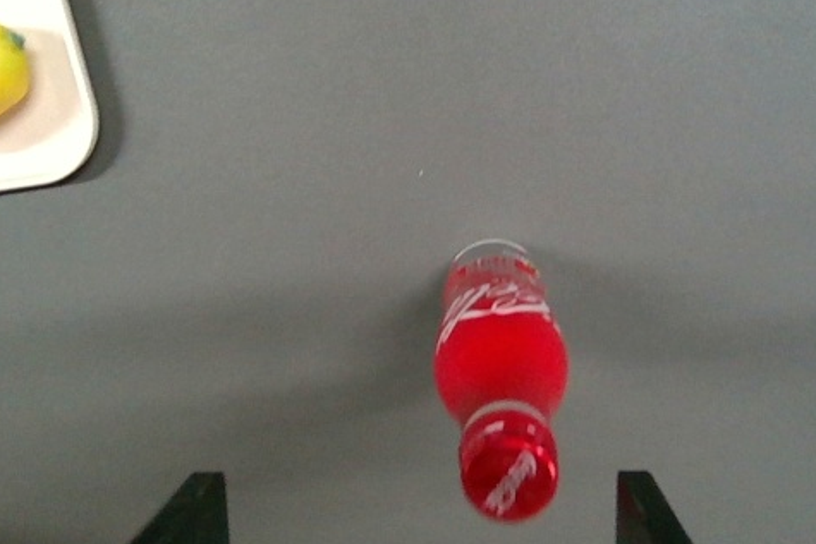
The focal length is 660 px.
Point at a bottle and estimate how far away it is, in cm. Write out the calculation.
Pixel: (500, 357)
Endpoints: (435, 380), (566, 380)
Size in the image = 566 - 435 = 131 px
Actual size ≈ 4.7 cm
Distance = focal length * actual size / size in the image = 660 * 4.7 / 131 = 23.7 cm
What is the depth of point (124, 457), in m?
0.377
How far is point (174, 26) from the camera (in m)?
0.320
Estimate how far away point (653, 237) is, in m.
0.346
